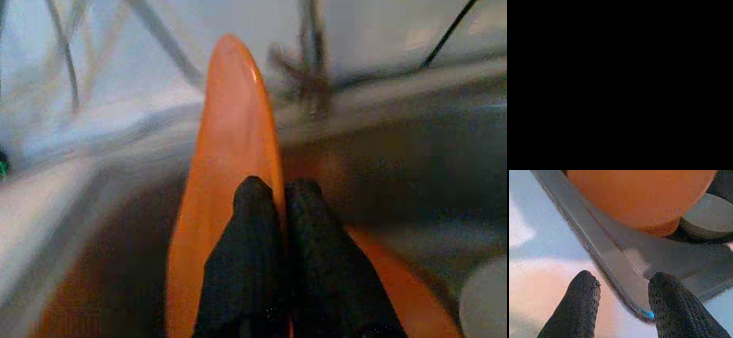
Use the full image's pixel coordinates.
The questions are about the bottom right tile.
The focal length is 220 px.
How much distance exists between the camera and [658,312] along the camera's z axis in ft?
0.29

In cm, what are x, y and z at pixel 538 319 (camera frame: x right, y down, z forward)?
(-4.8, 3.8, 12.1)

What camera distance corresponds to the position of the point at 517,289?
0.433 ft

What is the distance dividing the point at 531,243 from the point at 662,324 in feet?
0.40

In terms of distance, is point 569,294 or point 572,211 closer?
point 569,294

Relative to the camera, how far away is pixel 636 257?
173mm

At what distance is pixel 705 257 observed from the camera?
0.19m

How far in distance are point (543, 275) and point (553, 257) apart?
1.9 centimetres

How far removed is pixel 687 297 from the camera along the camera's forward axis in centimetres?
7.9

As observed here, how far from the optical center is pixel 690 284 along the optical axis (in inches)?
6.38

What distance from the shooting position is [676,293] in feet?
0.27

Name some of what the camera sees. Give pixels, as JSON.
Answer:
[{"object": "pale round dish", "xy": [712, 217]}]

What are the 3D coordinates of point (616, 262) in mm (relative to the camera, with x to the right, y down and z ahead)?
(-4, 6, 160)

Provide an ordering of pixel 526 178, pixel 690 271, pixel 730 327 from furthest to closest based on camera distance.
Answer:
pixel 526 178, pixel 690 271, pixel 730 327

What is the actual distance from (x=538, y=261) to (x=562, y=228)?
42mm

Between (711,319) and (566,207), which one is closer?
(711,319)

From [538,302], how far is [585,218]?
0.09m

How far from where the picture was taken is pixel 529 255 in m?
0.15
